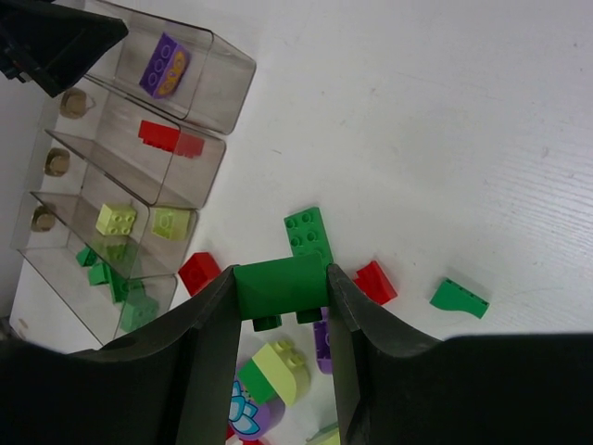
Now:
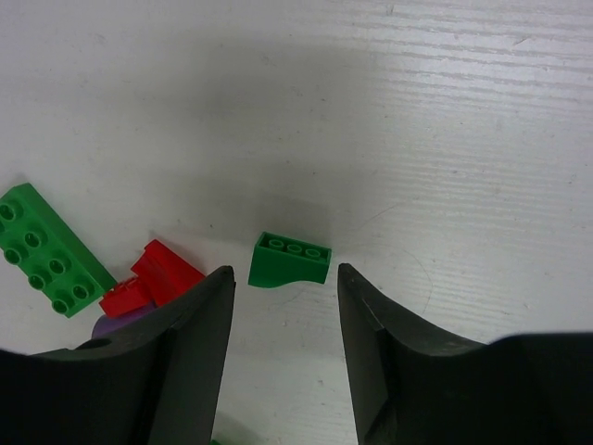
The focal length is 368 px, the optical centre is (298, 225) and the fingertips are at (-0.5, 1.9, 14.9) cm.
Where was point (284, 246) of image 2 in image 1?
[460, 288]
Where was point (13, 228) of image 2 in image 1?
[301, 227]
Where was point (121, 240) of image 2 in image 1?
[355, 255]
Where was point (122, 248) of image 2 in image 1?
[353, 260]
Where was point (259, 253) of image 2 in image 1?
[444, 286]
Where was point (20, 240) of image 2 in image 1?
[302, 235]
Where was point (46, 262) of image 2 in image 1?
[308, 252]
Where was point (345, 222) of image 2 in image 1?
[505, 288]
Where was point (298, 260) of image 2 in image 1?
[468, 298]
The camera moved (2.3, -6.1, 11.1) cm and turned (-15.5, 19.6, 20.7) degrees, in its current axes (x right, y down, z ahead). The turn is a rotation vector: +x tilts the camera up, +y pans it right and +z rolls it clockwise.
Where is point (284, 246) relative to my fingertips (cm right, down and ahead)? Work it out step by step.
Match in image 1: (460, 288)
Lens distortion: small
With the camera's turn undone = (460, 288) rotated by (15.5, -19.6, -20.7) degrees = (321, 153)
Disparity in y = 153 − 246 = -93 px
Pixels from centre = 153 − 225 = -72 px
Depth = (focal length × move down − pixels from centre × move ahead) / disparity = (368 × (-6.1) − (-72) × 11.1) / (-93) = (-2244.8 − (-799.2)) / (-93) = -1445.6 / (-93) = 15.5 cm
Right of the camera = (x − centre x) × depth / focal length = (284 − 298) × 15.5 / 368 = -0.6 cm
Down from the camera = (y − centre y) × depth / focal length = (246 − 225) × 15.5 / 368 = 0.9 cm
Offset = (right, down, depth) − fingertips = (-0.6, 0.9, 15.5) − (-0.5, 1.9, 14.9) = (-0.1, -1.0, 0.6) cm
Would the fingertips close on that exact spot? maybe
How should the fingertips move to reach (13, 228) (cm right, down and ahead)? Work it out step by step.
Match in image 1: (301, 227)
Lens distortion: small
With the camera's turn undone = (301, 227) rotated by (15.5, -19.6, -20.7) degrees = (151, 147)
Disparity in x = 151 − 13 = 138 px
Pixels from centre = 151 − 298 = -147 px
Depth = (focal length × move right − pixels from centre × move ahead) / disparity = (368 × 2.3 − (-147) × 11.1) / 138 = (846.4 − (-1631.7)) / 138 = 2478.1 / 138 = 18.0 cm
Right of the camera ≈ -14.2 cm
Down from the camera ≈ 0.2 cm
Offset = (right, down, depth) − fingertips = (-14.2, 0.2, 18.0) − (-0.5, 1.9, 14.9) = (-13.7, -1.7, 3.1) cm
Would the fingertips close on that exact spot? no
